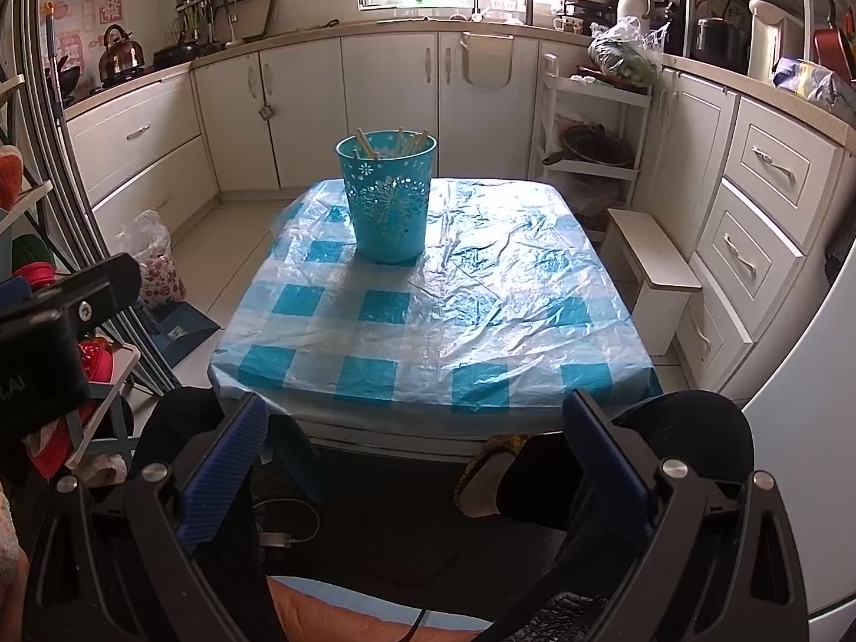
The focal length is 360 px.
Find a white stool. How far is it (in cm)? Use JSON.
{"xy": [651, 265], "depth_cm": 76.4}
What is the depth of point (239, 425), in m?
0.092
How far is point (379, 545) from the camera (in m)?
0.548
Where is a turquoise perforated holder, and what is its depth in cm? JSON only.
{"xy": [387, 197], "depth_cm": 42.5}
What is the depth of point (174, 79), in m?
1.093
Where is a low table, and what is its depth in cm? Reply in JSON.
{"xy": [474, 312], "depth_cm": 41.7}
